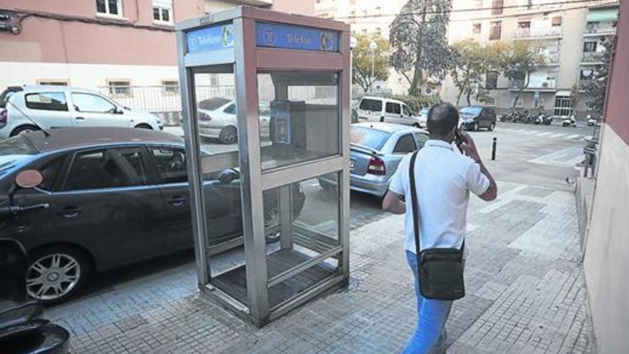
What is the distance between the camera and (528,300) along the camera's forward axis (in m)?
4.00

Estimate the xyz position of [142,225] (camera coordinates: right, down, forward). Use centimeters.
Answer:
(-170, 48, 413)

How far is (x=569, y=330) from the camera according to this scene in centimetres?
350

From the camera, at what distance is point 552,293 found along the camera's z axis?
4164 millimetres

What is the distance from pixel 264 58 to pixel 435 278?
1.92m

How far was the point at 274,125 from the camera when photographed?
3.93m

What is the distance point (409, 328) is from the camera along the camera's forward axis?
348 cm

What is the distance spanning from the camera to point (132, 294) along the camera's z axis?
3.99m

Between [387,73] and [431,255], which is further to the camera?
[387,73]

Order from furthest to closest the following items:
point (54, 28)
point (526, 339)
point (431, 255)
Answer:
point (54, 28) > point (526, 339) > point (431, 255)

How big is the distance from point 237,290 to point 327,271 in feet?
3.08

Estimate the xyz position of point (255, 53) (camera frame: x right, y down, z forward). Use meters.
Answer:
(-0.43, -0.89, 3.02)

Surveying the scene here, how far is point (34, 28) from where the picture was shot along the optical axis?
14657 mm

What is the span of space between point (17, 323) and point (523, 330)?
354cm

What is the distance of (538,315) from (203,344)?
2.90m

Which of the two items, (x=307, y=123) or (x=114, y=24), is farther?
(x=114, y=24)

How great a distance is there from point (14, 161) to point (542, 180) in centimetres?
1046

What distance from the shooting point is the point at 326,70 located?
11.9ft

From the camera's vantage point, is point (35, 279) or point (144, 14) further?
point (144, 14)

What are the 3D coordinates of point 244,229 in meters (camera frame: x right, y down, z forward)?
(-0.56, 0.42, 3.31)

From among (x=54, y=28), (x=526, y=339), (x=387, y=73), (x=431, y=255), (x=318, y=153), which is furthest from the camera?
(x=387, y=73)

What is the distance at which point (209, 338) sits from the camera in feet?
10.9

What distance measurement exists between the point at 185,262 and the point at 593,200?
4682 mm
